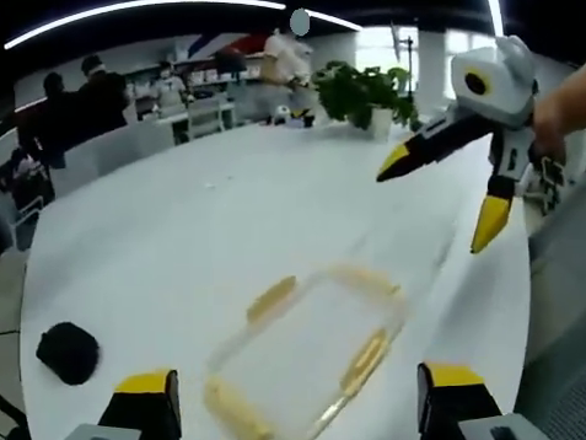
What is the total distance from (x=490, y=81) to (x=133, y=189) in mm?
737

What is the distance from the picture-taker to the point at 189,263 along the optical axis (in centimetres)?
31.5

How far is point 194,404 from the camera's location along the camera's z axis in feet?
0.52

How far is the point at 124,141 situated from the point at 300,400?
42.46 inches

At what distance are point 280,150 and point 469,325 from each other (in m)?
0.66

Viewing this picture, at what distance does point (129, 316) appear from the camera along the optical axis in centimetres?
23.7

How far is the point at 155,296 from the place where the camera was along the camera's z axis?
0.27m

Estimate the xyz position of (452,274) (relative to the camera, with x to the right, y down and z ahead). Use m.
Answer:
(0.193, 0.061, 0.267)

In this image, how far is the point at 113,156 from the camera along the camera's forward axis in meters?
0.83

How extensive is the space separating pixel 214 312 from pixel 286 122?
1040mm

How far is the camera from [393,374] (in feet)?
0.57

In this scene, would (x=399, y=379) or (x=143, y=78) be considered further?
(x=143, y=78)

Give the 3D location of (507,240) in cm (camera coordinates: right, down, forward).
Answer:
(35.0, 2.1, 31.9)

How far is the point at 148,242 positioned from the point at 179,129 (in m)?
2.66

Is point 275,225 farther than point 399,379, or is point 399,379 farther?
point 275,225

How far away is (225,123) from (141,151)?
219.7 centimetres

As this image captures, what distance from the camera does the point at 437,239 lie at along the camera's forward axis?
331mm

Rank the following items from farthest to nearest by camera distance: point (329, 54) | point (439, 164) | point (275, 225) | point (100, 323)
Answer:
point (329, 54), point (439, 164), point (275, 225), point (100, 323)

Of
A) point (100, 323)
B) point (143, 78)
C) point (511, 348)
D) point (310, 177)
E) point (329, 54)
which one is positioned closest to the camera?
point (511, 348)

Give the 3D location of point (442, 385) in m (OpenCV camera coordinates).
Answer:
(0.056, 0.060, 0.071)

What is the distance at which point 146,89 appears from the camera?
136.07 inches

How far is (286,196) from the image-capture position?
467 millimetres

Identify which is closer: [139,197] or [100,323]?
[100,323]
